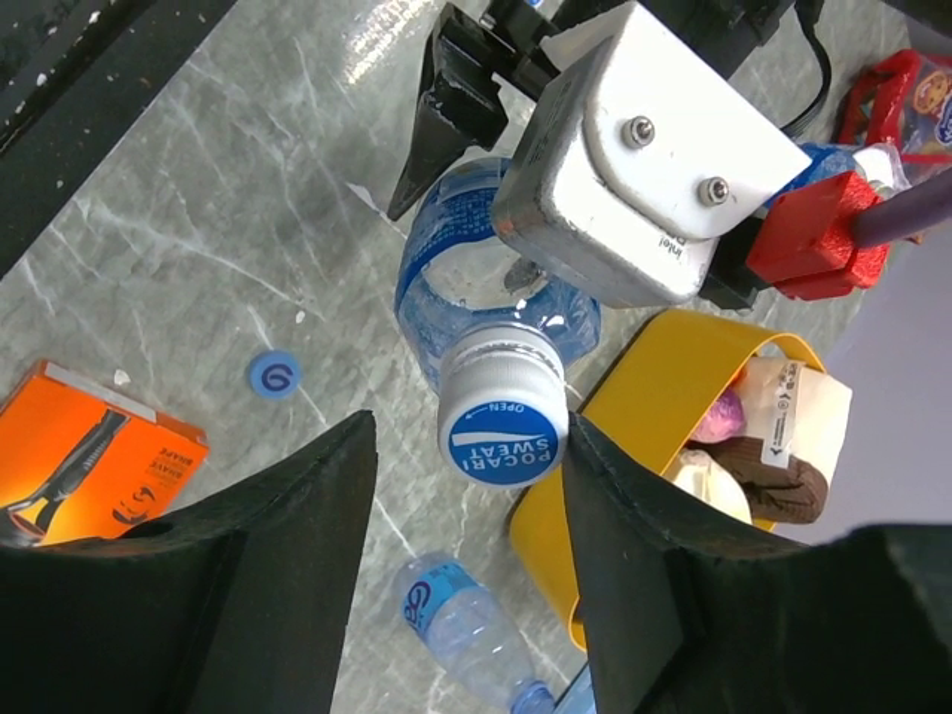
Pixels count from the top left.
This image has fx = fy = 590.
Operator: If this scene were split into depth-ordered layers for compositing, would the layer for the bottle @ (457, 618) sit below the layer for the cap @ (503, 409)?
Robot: Yes
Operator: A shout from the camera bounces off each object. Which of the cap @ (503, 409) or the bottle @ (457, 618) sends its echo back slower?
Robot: The bottle
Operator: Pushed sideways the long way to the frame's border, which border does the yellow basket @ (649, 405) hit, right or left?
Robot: Left
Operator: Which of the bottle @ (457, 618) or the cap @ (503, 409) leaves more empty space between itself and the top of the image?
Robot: The bottle
